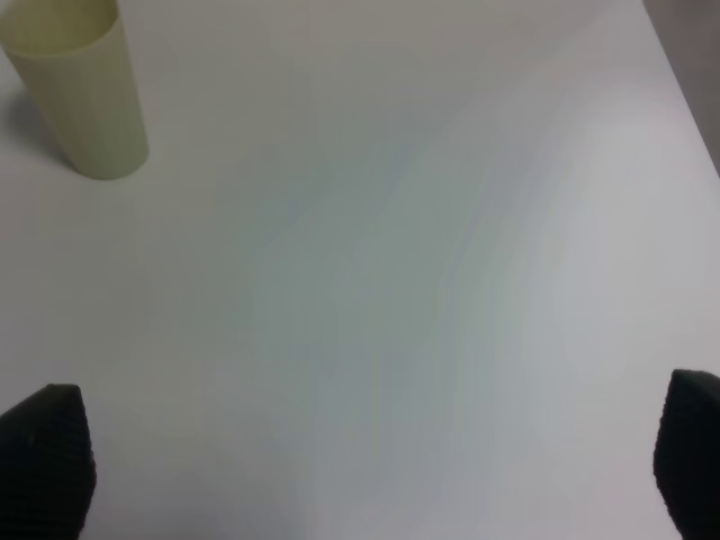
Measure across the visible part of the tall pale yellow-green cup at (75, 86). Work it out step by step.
True size: about 5.8 cm
Opposite edges: (32, 96), (132, 75)
Size in the image = sqrt((132 - 32)^2 + (96 - 75)^2) = 102 px
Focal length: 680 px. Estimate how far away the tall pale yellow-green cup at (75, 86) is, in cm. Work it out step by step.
Distance = focal length * true size / size in the image = 680 * 5.8 / 102 = 38.7 cm
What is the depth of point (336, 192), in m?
0.487
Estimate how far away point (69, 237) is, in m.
0.442
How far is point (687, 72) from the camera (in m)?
0.664
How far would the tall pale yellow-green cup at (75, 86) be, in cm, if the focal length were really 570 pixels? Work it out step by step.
Distance = focal length * true size / size in the image = 570 * 5.8 / 102 = 32.4 cm
